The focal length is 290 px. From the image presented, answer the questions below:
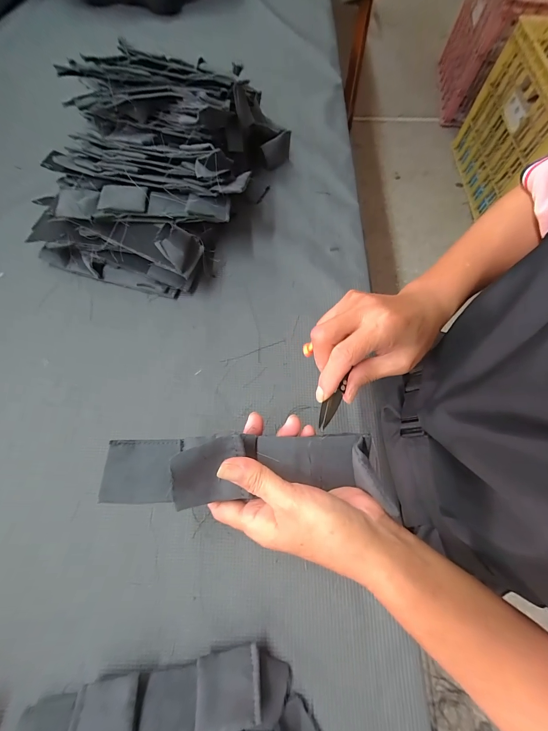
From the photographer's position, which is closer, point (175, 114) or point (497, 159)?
point (175, 114)

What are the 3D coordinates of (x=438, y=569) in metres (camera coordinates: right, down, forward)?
(0.102, 0.126, 0.183)

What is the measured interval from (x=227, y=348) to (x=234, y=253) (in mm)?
144

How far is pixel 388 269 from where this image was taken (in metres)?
1.43

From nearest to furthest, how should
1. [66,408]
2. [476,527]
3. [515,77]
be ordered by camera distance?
1. [476,527]
2. [66,408]
3. [515,77]

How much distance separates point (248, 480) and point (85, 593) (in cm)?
22.5

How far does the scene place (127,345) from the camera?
366 millimetres

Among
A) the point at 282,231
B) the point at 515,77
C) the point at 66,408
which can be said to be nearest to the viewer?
the point at 66,408

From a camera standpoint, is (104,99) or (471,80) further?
(471,80)

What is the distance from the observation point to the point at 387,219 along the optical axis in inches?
55.64

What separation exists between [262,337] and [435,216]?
1.52 meters

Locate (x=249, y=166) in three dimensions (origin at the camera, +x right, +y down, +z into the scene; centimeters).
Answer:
(-3.7, -29.5, 43.9)

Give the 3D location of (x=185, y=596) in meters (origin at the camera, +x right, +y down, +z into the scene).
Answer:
(-0.084, 0.220, 0.281)

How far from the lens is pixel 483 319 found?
218 mm

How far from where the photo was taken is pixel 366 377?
231mm

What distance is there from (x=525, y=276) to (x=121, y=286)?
1.386ft

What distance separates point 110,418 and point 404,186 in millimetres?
1733

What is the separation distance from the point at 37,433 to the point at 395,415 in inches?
15.51

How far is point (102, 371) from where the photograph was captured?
0.36m

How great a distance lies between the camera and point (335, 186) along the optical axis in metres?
0.47

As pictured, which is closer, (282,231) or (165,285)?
(165,285)

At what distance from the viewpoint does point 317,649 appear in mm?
277

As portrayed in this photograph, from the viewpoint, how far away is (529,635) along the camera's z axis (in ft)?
0.59
